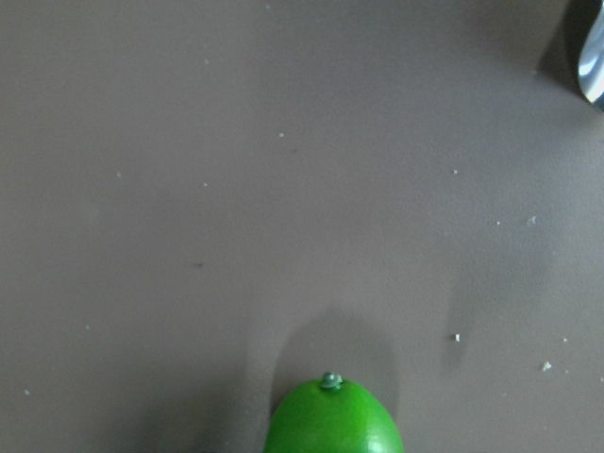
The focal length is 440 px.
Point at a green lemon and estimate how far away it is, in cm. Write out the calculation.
Position in the image: (327, 415)
Endpoints: (275, 412), (387, 412)
Span in pixels = 387 - 275 = 112 px
Physical span ≈ 3.9 cm
Depth = focal length · physical span / span in pixels = 440 · 3.9 / 112 = 15.3 cm
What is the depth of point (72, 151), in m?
0.159
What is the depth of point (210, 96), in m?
0.157
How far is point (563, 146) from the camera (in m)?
0.164
